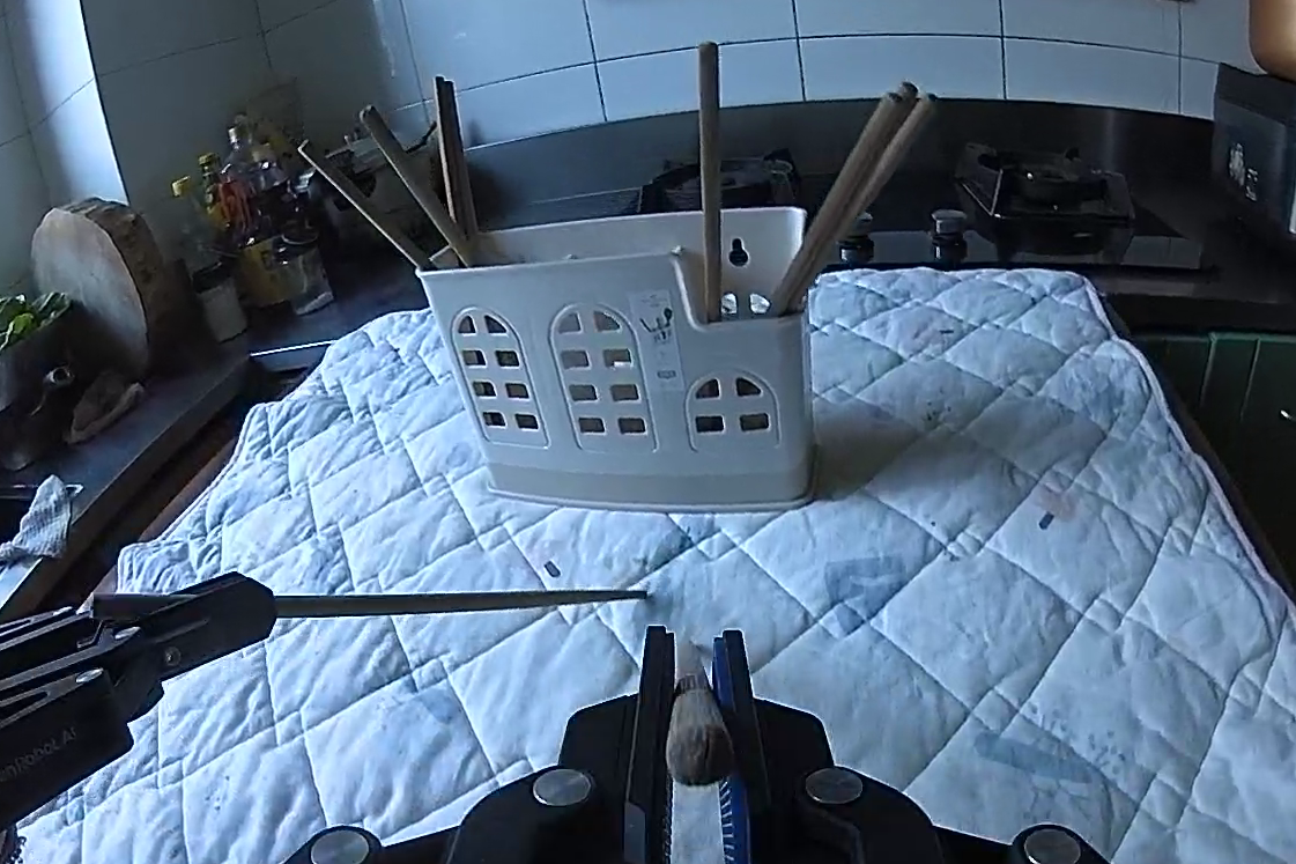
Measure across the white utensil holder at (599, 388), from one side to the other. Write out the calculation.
True size: about 15.6 cm
Edge pixels: (611, 218), (622, 507)
Apparent size = sqrt((622 - 611)^2 + (507 - 218)^2) = 289 px
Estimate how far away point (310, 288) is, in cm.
88.7
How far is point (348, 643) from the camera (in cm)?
32.6
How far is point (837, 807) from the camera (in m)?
0.08
